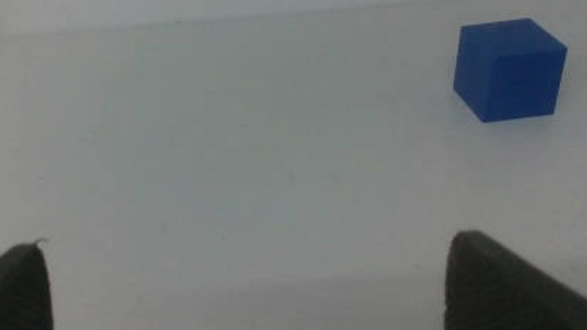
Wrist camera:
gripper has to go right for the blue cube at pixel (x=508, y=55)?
yes
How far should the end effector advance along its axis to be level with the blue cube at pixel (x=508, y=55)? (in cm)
29.4
